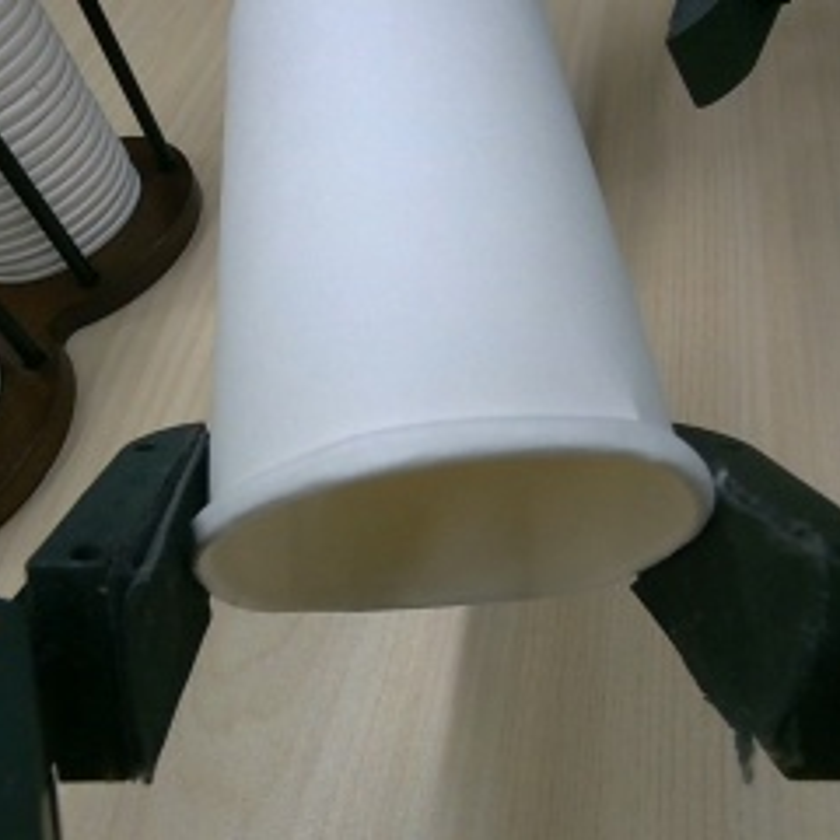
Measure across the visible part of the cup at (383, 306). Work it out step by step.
True size ≈ 4.3 cm
Endpoints: (222, 306), (635, 306)
Size in the image = 635 - 222 = 413 px
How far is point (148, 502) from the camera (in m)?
0.08
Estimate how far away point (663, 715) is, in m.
0.16
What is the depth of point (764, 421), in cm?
19.3
